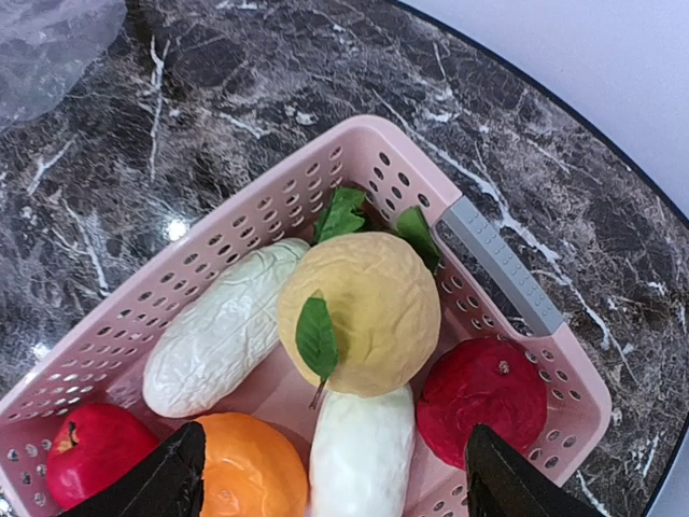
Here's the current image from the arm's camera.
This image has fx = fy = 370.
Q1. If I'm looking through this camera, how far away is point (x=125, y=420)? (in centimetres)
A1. I'd estimate 16.9 centimetres.

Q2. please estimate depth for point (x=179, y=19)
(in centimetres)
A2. Point (x=179, y=19) sits about 29.4 centimetres away.

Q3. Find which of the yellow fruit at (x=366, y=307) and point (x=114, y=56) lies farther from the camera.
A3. Point (x=114, y=56) is further.

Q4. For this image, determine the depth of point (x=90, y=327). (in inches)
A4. 5.7 inches, roughly.

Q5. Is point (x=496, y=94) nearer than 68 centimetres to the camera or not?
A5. Yes

